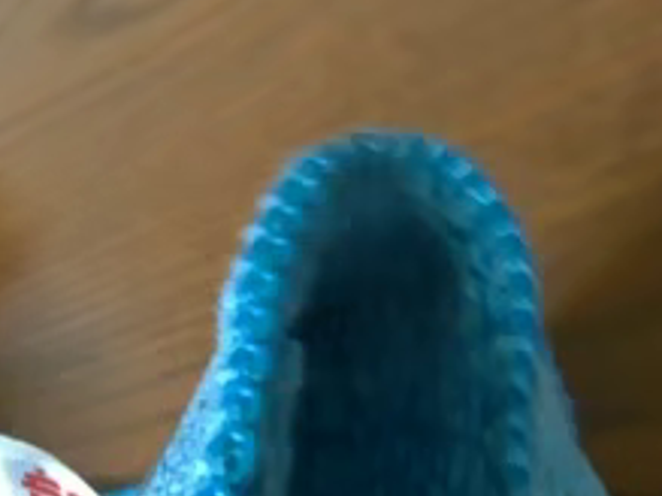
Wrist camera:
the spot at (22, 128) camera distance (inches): 14.9
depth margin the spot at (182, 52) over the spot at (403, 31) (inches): 2.5
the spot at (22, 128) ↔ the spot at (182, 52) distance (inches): 3.6
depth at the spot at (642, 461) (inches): 7.1
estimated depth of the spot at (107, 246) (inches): 12.2
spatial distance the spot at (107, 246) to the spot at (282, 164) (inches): 2.9
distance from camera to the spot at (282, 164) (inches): 10.7
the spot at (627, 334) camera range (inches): 7.6
